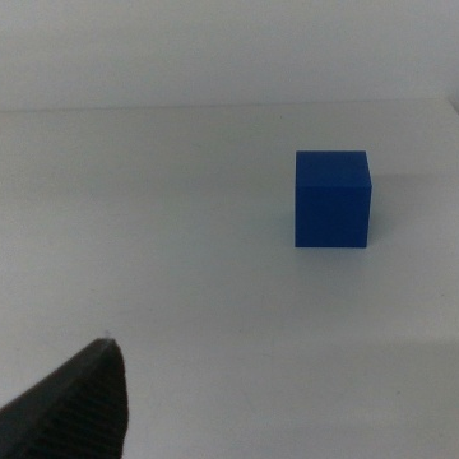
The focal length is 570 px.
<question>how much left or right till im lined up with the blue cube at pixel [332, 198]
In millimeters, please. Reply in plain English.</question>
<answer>Seen from the wrist camera, the blue cube at pixel [332, 198] is offset from the fingertips by 33 mm to the right.</answer>
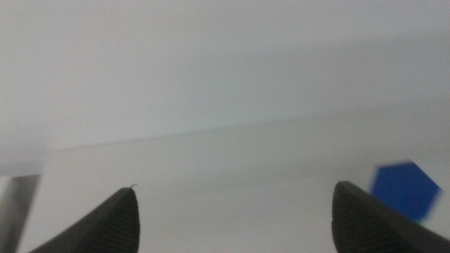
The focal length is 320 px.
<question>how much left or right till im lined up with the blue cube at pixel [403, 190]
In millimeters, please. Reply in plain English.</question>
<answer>Seen from the wrist camera, the blue cube at pixel [403, 190] is offset from the fingertips by 199 mm to the right.</answer>
